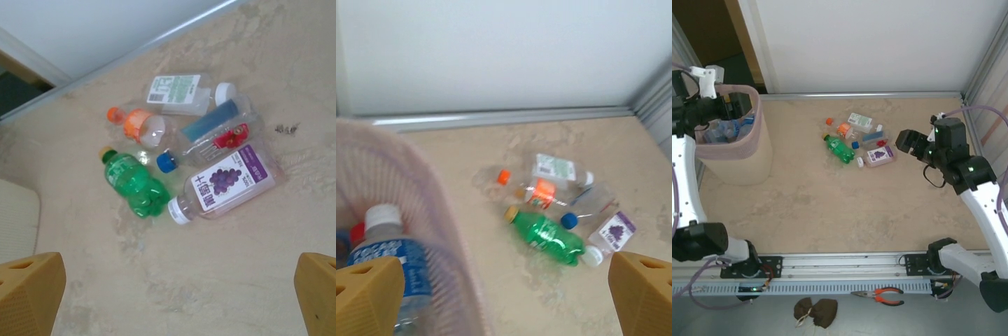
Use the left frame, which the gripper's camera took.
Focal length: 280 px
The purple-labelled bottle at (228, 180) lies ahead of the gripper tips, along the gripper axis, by 0.242 m.
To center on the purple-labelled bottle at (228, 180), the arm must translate right.
